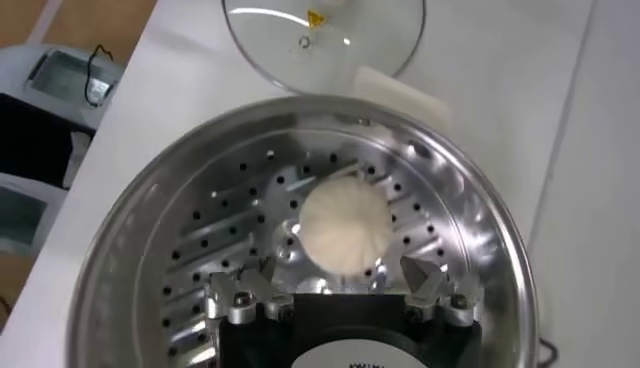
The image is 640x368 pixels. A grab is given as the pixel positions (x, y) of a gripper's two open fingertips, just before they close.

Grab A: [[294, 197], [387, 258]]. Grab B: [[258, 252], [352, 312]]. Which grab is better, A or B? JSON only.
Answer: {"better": "A", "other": "misses"}

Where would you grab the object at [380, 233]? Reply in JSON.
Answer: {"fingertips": [[333, 281], [353, 170]]}

